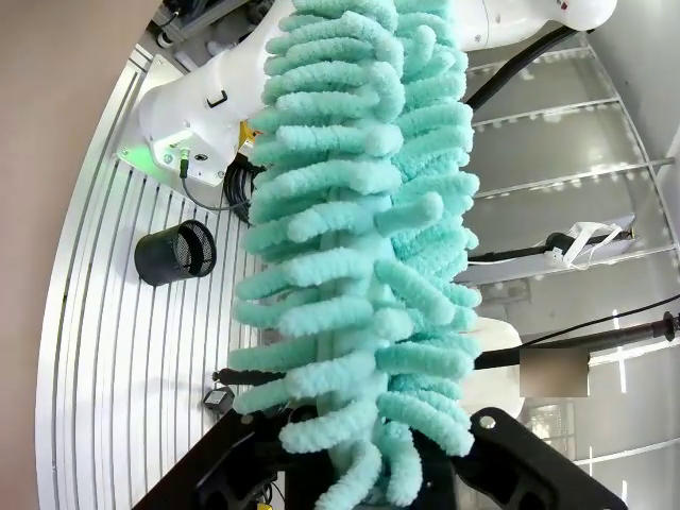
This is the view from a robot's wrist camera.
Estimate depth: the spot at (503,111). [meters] 2.568
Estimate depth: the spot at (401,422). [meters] 0.085
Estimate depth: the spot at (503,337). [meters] 1.281
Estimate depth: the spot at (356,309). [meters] 0.088
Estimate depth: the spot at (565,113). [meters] 2.330
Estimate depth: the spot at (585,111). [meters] 2.257
